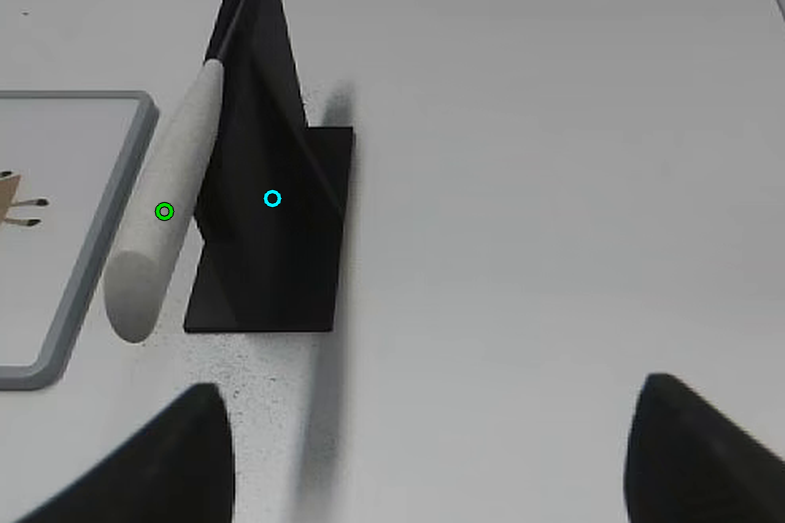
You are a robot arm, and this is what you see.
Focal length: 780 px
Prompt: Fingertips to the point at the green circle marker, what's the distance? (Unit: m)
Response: ~0.180 m

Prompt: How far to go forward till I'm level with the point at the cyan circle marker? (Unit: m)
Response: ~0.284 m

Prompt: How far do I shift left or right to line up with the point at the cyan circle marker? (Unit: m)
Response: Left: 0.078 m

